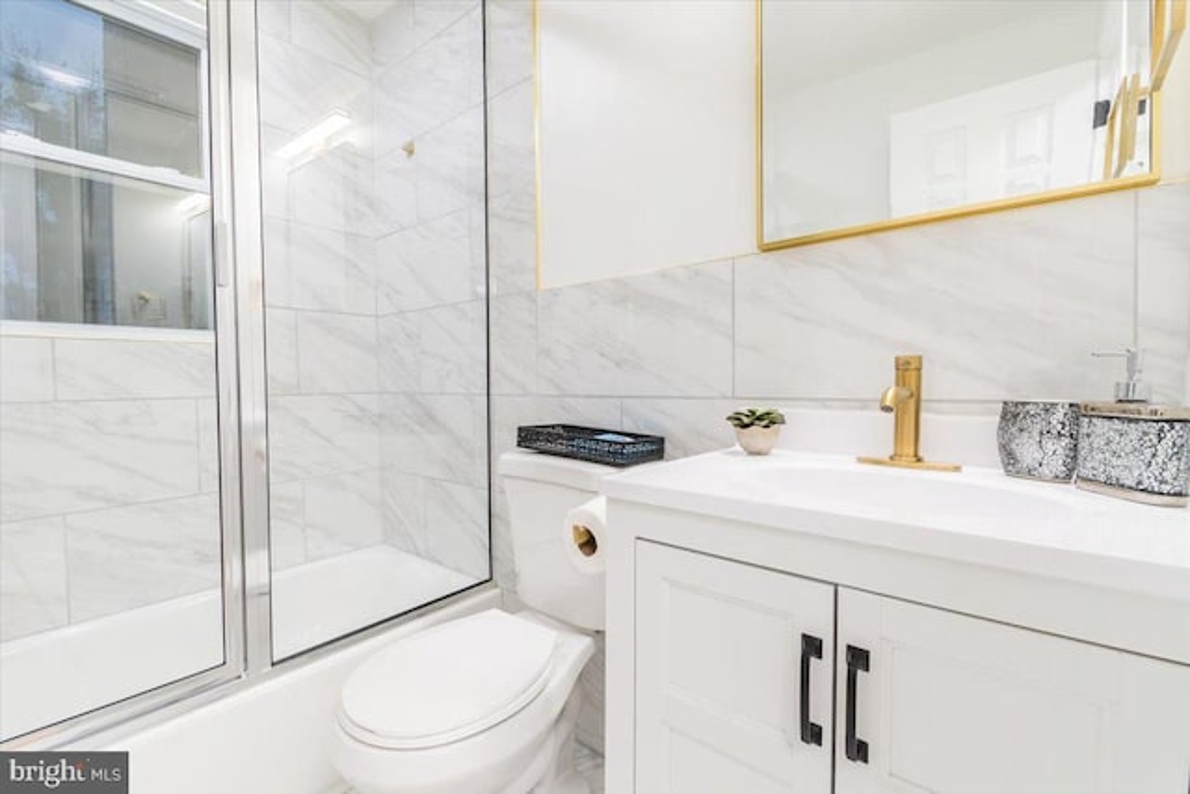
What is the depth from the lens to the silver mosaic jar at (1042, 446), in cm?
75.2
